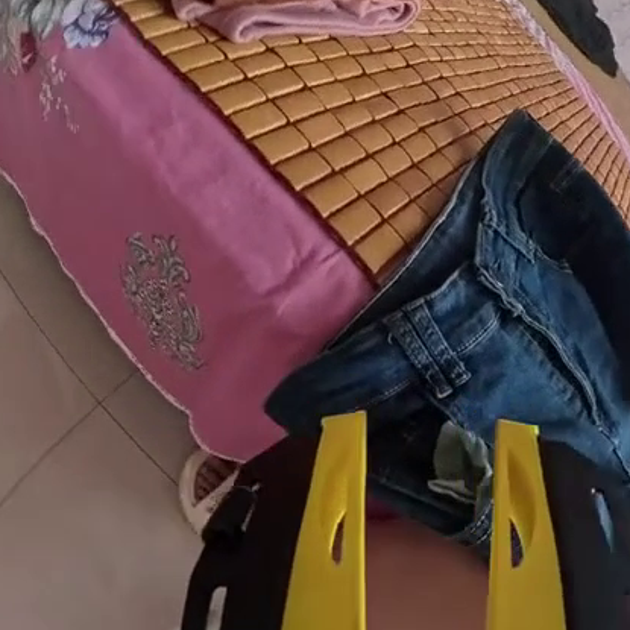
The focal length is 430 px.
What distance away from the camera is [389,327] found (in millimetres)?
234

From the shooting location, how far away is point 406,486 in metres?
0.19

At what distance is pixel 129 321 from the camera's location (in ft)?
1.38

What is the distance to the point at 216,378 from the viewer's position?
0.36 m

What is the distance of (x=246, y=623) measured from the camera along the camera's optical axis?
0.06m

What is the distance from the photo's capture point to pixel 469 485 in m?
0.19

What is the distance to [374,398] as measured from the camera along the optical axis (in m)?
0.23

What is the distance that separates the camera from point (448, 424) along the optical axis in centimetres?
21.3

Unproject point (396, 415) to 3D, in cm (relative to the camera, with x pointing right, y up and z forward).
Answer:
(4.4, -5.4, 22.8)

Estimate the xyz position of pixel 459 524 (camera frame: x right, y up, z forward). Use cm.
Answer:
(6.5, -9.8, 17.7)

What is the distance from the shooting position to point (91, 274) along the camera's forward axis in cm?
42.3

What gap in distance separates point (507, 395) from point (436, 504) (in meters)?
0.10

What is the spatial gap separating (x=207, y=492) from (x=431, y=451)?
451 mm

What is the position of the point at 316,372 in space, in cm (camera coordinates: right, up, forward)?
(0.0, -3.0, 23.0)
